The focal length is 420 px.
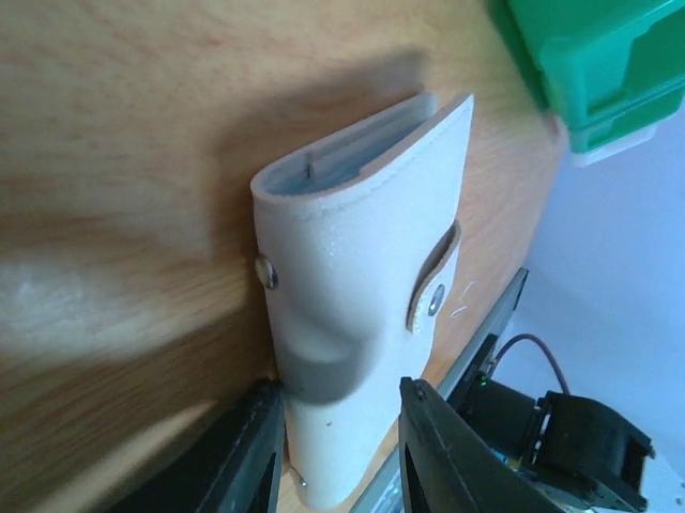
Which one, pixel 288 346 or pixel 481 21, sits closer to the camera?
pixel 288 346

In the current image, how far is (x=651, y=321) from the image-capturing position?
59.1 cm

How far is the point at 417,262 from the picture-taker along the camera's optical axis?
0.347 feet

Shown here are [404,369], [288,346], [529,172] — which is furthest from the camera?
[529,172]

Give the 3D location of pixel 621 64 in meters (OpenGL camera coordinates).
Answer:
(0.111, 0.074, -0.163)

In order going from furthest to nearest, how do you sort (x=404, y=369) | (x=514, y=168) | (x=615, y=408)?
1. (x=615, y=408)
2. (x=514, y=168)
3. (x=404, y=369)

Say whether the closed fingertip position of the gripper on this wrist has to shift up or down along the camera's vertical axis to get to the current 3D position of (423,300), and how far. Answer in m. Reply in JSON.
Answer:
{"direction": "up", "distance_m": 0.021}

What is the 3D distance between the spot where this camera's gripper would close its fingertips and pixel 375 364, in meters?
0.012

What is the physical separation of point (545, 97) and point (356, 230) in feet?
0.926

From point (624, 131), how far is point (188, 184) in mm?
340

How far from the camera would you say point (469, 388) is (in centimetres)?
40.5

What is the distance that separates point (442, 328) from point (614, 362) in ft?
1.753

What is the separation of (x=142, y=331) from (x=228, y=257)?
0.062ft

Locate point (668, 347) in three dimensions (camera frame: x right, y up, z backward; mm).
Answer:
(468, -135, -590)

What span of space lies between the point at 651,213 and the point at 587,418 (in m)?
0.338

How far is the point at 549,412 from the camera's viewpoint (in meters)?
0.381

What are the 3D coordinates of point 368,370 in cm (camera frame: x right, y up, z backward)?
(0.7, -2.7, -9.8)

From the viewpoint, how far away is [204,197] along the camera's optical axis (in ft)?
0.218

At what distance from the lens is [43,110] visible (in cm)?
4.4

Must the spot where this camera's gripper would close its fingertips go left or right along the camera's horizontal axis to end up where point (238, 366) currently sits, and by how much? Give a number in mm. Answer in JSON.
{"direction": "left", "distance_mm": 22}

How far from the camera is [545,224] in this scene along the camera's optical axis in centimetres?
62.0

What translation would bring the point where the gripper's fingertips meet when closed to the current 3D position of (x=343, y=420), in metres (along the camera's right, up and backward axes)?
(0.000, -0.006, -0.004)

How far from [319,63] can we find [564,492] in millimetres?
393

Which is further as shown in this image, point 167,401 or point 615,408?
point 615,408

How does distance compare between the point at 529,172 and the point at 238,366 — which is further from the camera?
the point at 529,172

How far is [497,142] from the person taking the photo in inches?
8.58

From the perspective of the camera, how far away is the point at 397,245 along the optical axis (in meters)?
0.088
